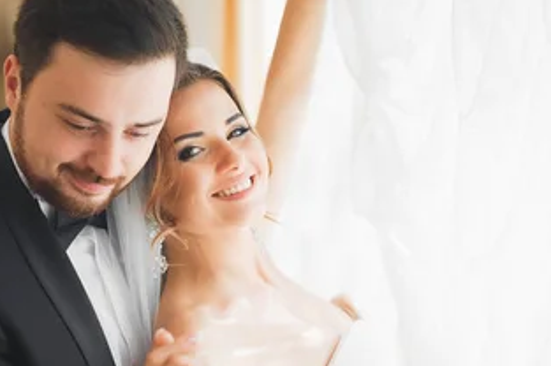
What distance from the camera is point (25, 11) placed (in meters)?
1.48

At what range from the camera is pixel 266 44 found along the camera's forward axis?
2.67m

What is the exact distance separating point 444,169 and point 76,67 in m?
0.62

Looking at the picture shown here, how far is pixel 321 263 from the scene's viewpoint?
2152mm

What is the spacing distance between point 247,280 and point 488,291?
331 mm

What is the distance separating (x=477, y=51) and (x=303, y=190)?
0.51 meters

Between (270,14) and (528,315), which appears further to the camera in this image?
(270,14)

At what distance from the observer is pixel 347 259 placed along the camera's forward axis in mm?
2157

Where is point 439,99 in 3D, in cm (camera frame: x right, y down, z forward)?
(23, -12, 182)

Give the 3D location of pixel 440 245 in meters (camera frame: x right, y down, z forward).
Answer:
(0.24, 0.09, 1.80)

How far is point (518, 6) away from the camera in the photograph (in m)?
1.67

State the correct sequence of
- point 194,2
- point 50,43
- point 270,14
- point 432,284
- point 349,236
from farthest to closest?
1. point 194,2
2. point 270,14
3. point 349,236
4. point 432,284
5. point 50,43

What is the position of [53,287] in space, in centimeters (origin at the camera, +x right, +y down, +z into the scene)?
(-27, 13, 152)

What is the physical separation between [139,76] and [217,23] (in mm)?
1519

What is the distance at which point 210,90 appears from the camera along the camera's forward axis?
5.45 feet

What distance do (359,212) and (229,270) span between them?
0.25 meters

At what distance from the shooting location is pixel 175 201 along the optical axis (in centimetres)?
165

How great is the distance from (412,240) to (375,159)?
0.43 feet

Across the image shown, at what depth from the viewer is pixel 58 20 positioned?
4.75ft

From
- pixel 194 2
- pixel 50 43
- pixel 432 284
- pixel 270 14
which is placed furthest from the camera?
pixel 194 2

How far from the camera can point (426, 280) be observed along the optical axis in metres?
1.77

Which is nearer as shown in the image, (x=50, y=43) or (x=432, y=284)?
(x=50, y=43)

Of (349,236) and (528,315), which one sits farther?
(349,236)
